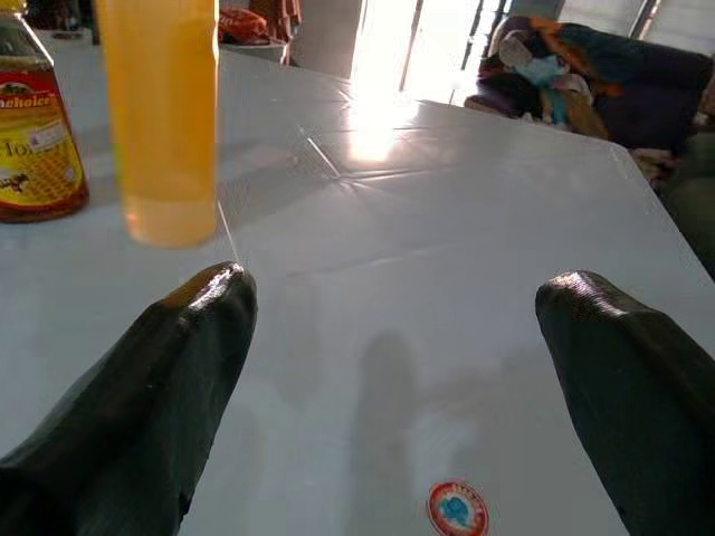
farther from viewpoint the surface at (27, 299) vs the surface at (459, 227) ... The surface at (459, 227).
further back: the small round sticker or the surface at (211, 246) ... The surface at (211, 246).
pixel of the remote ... Not visible.
